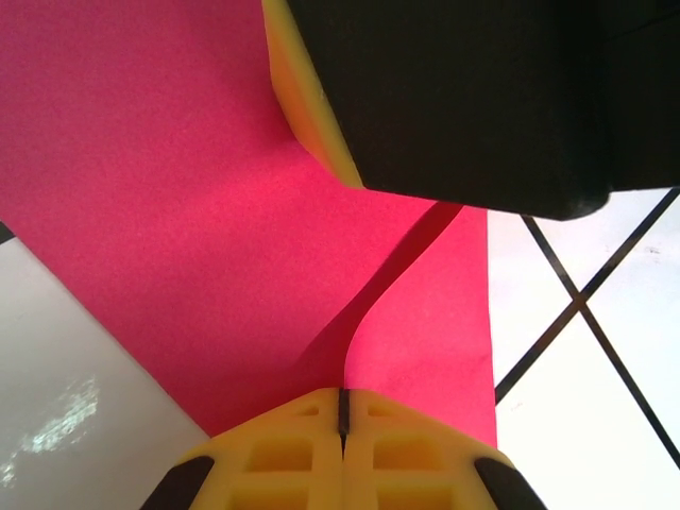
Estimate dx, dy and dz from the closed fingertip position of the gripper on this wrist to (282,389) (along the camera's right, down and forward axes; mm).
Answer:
(-14, -4, 1)

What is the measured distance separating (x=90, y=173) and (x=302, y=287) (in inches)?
2.01

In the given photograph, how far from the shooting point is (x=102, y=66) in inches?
3.53

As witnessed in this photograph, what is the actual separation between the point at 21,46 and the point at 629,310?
0.181 meters

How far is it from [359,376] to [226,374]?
3.1cm

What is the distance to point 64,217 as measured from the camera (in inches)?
3.29

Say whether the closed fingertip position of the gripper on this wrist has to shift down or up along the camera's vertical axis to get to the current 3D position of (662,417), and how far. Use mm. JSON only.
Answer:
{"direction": "down", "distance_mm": 19}

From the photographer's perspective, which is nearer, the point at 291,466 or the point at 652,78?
the point at 652,78

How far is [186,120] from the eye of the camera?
0.310 feet

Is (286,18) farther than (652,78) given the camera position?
Yes

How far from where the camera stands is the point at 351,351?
0.334ft

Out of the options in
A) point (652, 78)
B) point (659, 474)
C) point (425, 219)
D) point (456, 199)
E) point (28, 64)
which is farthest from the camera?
point (659, 474)

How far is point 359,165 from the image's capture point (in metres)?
0.072

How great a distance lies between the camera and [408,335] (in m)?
0.107

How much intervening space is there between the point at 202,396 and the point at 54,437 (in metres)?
0.027

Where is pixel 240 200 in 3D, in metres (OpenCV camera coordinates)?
(-0.022, -0.013, 0.097)

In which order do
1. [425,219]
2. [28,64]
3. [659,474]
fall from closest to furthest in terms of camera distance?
[28,64], [425,219], [659,474]

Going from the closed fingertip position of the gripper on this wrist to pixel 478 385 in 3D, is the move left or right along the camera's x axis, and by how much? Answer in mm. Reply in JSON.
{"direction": "right", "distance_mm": 37}

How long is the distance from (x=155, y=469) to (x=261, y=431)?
0.097 feet

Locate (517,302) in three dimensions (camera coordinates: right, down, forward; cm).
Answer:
(5.3, 1.3, 12.2)

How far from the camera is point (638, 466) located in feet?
0.431

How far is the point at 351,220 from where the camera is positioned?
0.348ft

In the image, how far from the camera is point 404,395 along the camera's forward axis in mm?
105

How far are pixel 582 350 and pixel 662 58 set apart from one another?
4.33 inches

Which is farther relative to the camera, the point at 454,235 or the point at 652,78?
the point at 454,235

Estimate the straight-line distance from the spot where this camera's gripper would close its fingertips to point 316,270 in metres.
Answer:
0.033

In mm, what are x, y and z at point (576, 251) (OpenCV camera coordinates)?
(76, -2, 134)
